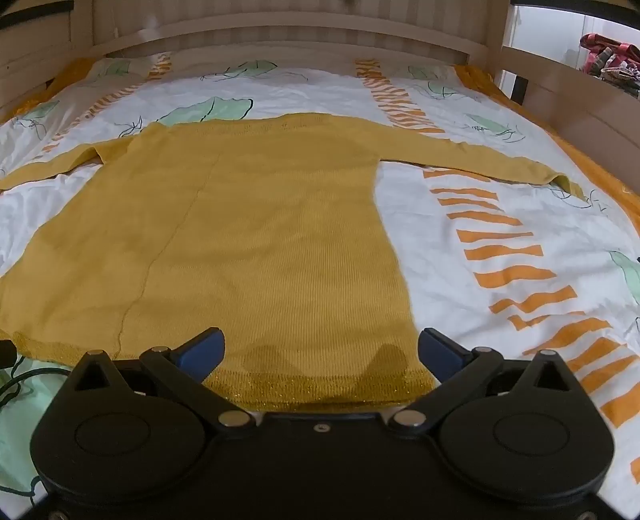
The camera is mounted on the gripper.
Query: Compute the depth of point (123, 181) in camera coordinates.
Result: 29.6 centimetres
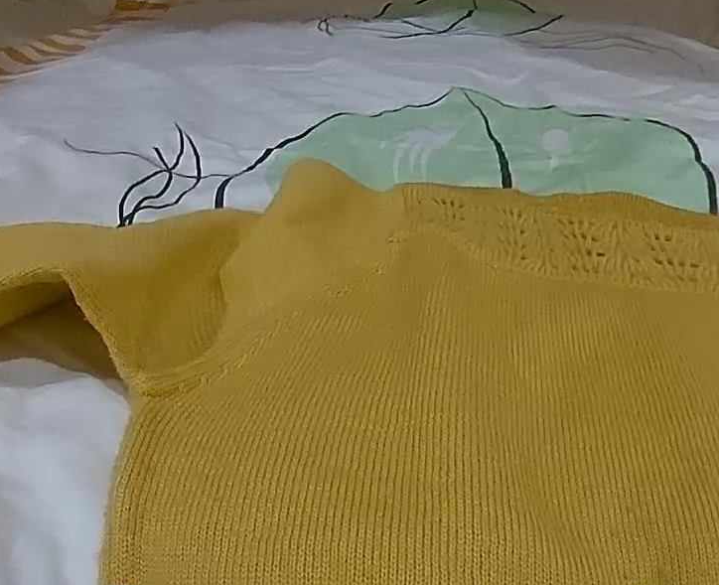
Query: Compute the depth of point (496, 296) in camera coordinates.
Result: 21.0 centimetres
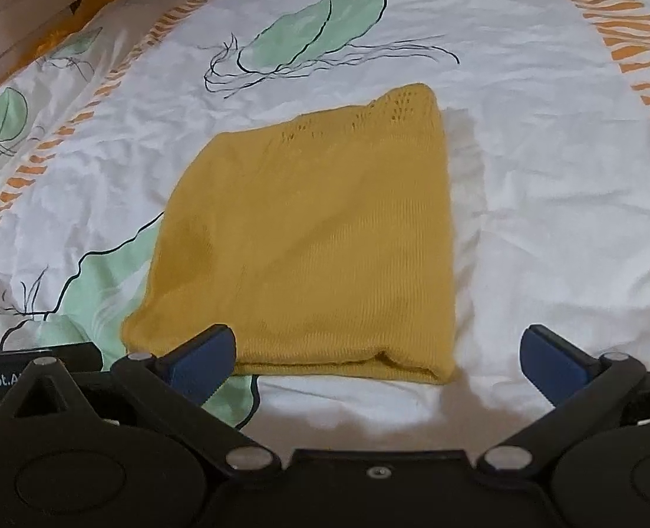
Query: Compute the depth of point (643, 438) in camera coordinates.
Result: 5.1 centimetres
